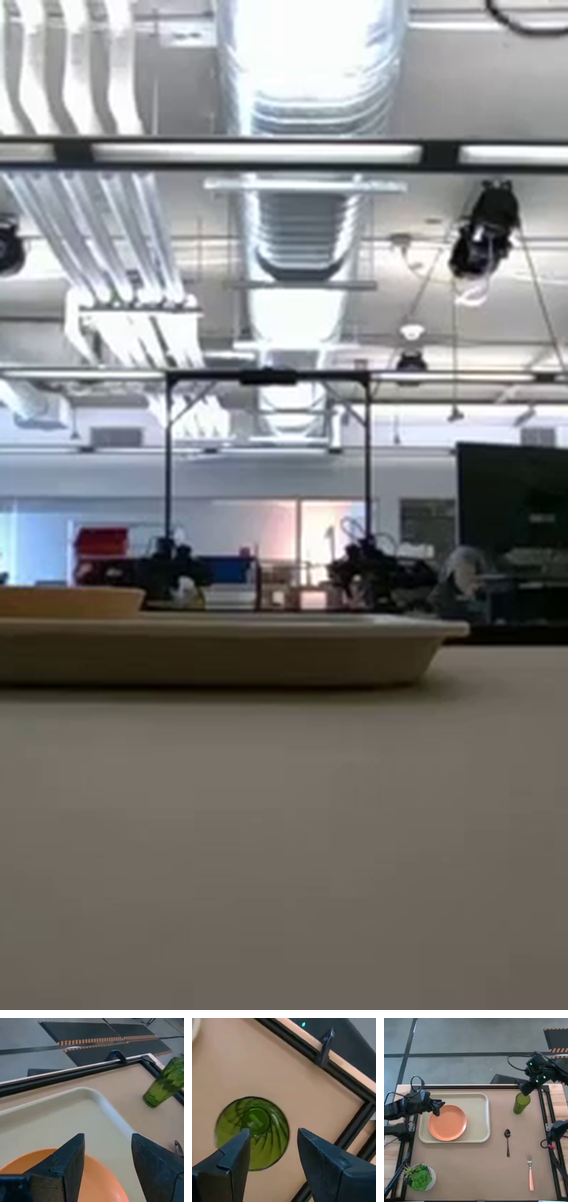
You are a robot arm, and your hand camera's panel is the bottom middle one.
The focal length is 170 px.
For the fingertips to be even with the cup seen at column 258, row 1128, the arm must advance 219 mm.
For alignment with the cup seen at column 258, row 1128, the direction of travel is left.
